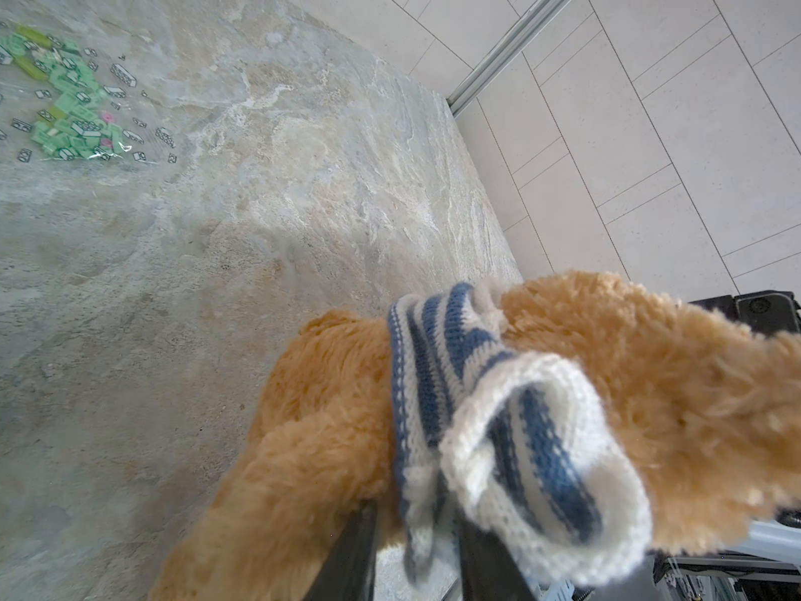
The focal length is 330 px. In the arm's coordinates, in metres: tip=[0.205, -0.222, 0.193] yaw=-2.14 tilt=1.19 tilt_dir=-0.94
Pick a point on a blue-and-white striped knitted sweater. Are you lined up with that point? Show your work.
Blue-and-white striped knitted sweater: pixel (505, 391)
Going straight down, the gripper lands at: (414, 514)
Gap right in the image ~ -0.014 m, after correcting for the viewing angle (in raw pixels, the point is right of the landing spot)
Gap up in the image ~ 0.017 m
Image right, in the arm's axes = (cos(yaw), sin(yaw)) = (cos(-2.14), sin(-2.14)) = (-0.539, -0.842)
Image up, in the arm's axes = (-sin(yaw), cos(yaw)) = (0.842, -0.539)
Move = gap right * image right + gap up * image up = -0.014 * (-0.539, -0.842) + 0.017 * (0.842, -0.539) = (0.022, 0.003) m
Goal = tip + move = (0.205, -0.222) + (0.022, 0.003) = (0.227, -0.219) m
Distance to move = sqrt(0.022**2 + 0.003**2) = 0.022 m
Lined up (within 0.02 m)? 0.022 >= 0.02, so no
